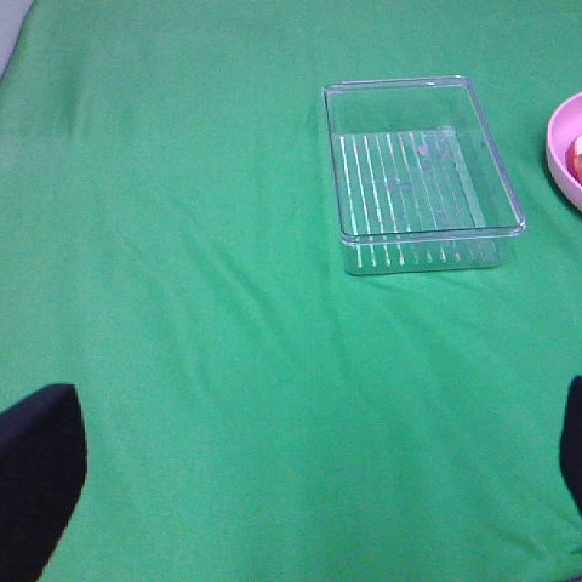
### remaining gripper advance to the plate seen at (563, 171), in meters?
0.383 m

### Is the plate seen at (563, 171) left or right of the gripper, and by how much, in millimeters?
right by 202 mm

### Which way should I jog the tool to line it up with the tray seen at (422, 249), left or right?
right

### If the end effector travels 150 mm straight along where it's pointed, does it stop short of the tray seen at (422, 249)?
yes

